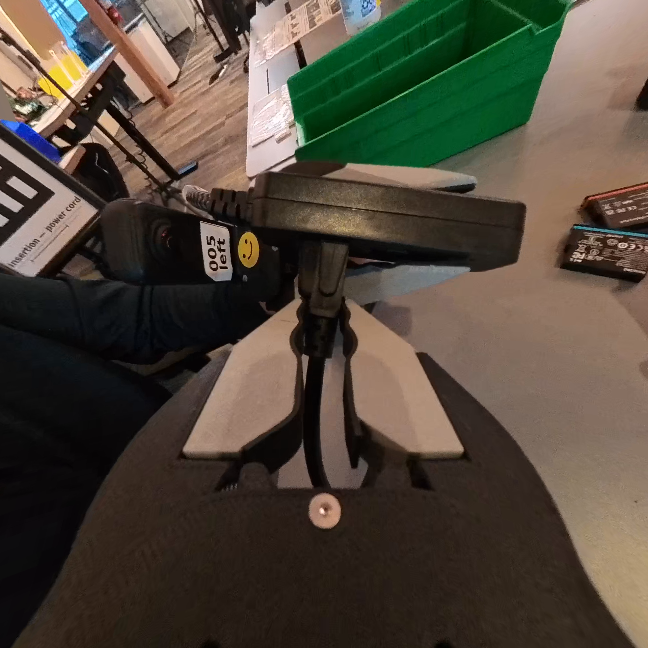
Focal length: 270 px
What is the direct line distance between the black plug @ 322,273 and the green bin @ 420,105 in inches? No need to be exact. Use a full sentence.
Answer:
The black plug @ 322,273 and the green bin @ 420,105 are 11 inches apart.
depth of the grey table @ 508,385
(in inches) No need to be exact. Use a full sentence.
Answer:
From where the picture was taken, the grey table @ 508,385 is about 9 inches away.
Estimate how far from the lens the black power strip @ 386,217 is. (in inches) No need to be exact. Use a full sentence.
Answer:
The black power strip @ 386,217 is at a depth of 4 inches.
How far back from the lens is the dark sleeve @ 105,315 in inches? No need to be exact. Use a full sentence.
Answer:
The dark sleeve @ 105,315 appears at a camera distance of 13 inches.
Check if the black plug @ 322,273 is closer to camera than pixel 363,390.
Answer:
No.
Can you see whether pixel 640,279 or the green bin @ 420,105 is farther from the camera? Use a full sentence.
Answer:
Of the pair pixel 640,279 and the green bin @ 420,105, the one farther out is the green bin @ 420,105.
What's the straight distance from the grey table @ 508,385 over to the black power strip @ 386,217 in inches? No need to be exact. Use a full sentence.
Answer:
The grey table @ 508,385 and the black power strip @ 386,217 sit about 7 inches from each other.
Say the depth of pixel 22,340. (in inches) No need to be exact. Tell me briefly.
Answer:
The camera depth at pixel 22,340 is 11 inches.
